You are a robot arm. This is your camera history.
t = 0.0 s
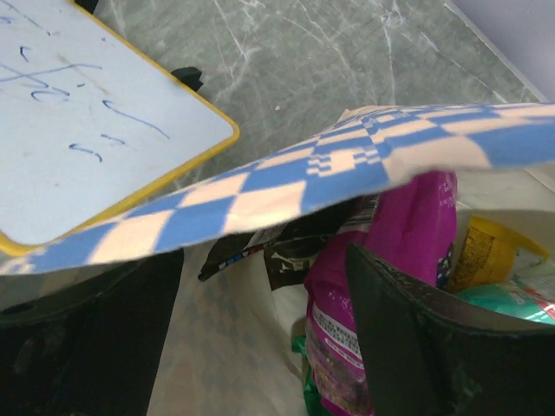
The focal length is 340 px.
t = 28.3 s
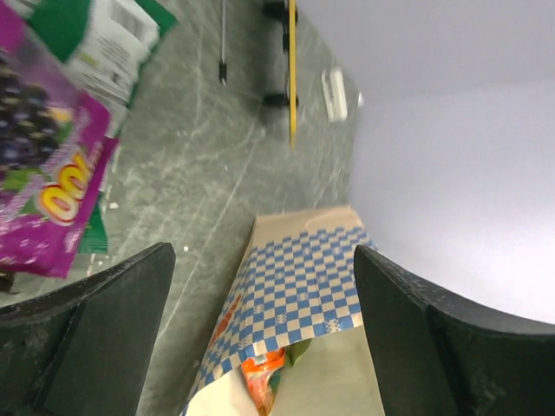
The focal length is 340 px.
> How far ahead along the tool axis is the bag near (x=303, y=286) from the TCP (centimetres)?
Around 8.7 cm to go.
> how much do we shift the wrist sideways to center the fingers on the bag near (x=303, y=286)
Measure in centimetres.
2.5 cm right.
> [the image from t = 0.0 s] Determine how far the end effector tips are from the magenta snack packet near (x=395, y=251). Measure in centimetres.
Distance is 7.0 cm.
